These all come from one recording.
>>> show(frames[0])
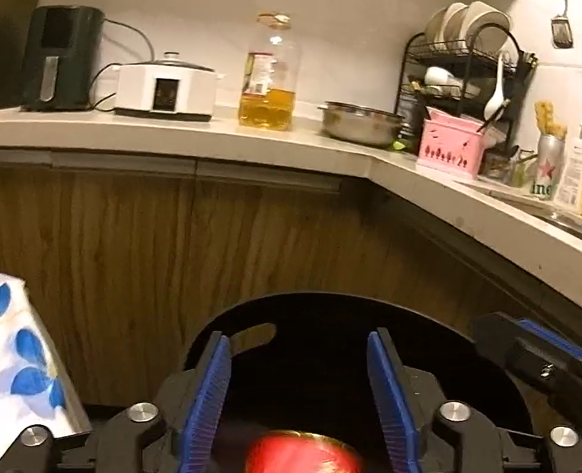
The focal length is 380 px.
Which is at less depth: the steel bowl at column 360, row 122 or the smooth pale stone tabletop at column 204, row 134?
smooth pale stone tabletop

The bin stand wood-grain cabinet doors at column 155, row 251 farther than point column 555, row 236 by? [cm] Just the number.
41.0

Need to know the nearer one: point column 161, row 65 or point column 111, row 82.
point column 161, row 65

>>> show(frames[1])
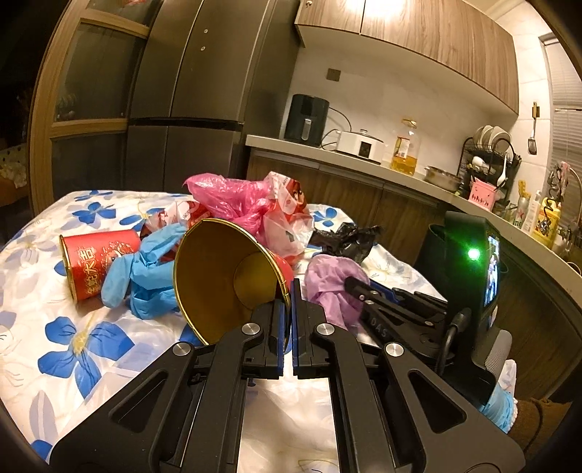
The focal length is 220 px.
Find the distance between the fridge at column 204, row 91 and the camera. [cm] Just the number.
75.0

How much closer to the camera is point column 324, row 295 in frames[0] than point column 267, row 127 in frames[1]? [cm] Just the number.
81.3

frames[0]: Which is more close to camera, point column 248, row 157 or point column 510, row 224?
point column 510, row 224

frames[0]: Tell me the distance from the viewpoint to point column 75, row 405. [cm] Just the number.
24.4

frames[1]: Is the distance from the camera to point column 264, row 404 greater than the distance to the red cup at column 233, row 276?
No.

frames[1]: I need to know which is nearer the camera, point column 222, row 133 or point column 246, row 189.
point column 246, row 189

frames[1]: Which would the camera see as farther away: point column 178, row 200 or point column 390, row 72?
point column 390, row 72

